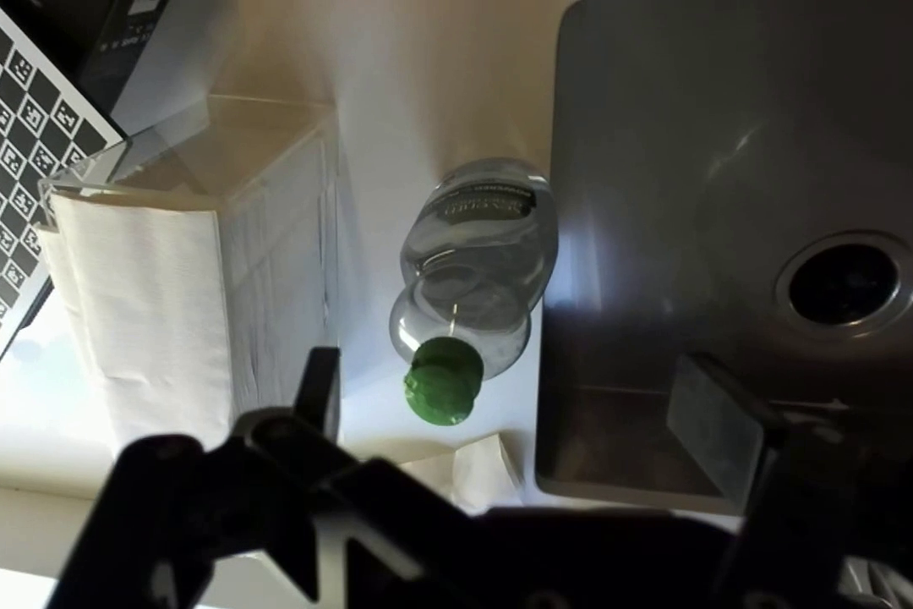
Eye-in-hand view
Query: Does the cap at (442,381) stay within the width that fits between gripper fingers opened to 7 cm? Answer yes or no.
Result: Yes.
Query: To put the cap at (442,381) at the bottle at (480,246), which way in the frame must it move? Answer with up or down.
Result: Up.
